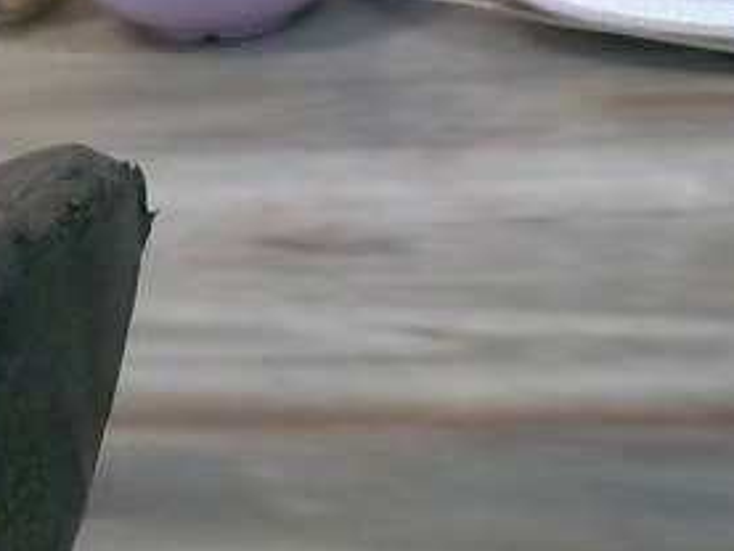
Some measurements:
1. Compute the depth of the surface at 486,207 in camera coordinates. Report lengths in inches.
12.5 in.
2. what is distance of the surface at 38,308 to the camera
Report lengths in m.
Somewhere near 0.077 m.
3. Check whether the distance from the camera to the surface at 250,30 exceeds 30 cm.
Yes.
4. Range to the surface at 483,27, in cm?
About 44.2 cm.
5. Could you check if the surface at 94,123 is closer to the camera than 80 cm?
Yes.
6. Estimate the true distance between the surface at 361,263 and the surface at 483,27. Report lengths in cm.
That's roughly 18.3 cm.
